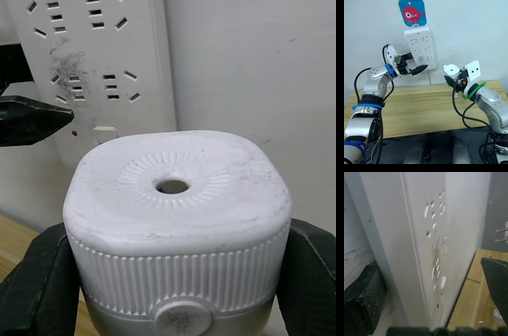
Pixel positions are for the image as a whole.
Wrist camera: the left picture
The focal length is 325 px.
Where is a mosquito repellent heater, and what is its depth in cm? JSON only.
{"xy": [175, 217], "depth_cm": 7.1}
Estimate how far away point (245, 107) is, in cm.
19.1
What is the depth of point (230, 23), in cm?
17.0
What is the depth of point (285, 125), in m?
0.184
